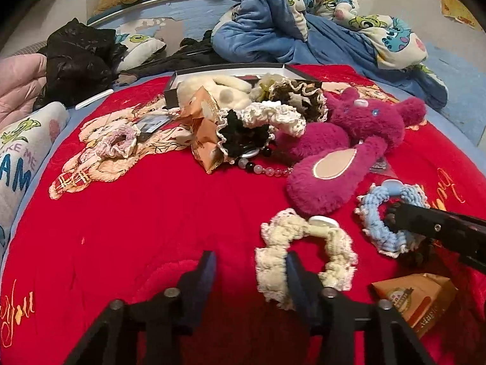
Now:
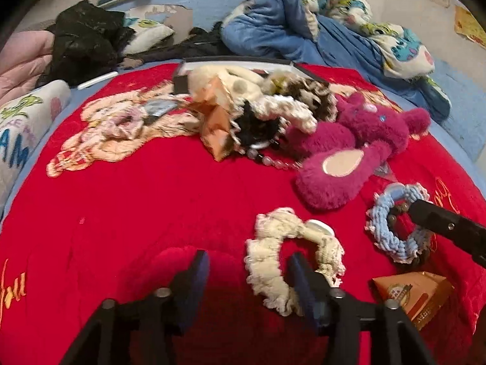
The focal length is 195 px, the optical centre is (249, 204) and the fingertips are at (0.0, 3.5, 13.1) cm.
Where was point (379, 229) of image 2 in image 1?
[376, 231]
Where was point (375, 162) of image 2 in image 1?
[370, 160]
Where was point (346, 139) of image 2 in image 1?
[338, 138]
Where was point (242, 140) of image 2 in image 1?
[230, 151]
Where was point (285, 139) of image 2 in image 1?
[276, 144]
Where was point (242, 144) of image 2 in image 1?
[230, 155]
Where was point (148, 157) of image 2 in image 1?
[142, 175]
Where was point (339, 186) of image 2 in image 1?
[331, 189]
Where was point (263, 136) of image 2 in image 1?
[253, 144]
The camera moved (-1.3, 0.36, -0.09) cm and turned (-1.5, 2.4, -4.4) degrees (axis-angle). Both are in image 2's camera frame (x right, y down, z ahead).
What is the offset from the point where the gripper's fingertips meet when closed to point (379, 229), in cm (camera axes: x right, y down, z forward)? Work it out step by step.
In image 1: (376, 231)
Lens distortion: too large to triangulate
Depth by eye ≈ 12.7 cm
Right of the camera ≈ 10.2 cm
Down from the camera ≈ 2.0 cm
From the fingertips = (right, down, depth) - fingertips = (10.2, 2.0, 12.7) - (0.0, 3.5, 13.1) = (10.2, -1.5, -0.4) cm
Is that point where the fingertips would close? no
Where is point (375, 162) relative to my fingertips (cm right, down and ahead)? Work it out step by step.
In image 1: (370, 160)
Lens distortion: too large to triangulate
Depth by eye ≈ 15.4 cm
Right of the camera ≈ 11.9 cm
Down from the camera ≈ -3.9 cm
From the fingertips = (right, down, depth) - fingertips = (11.9, -3.9, 15.4) - (0.0, 3.5, 13.1) = (11.9, -7.4, 2.3) cm
Is that point where the fingertips would close? no
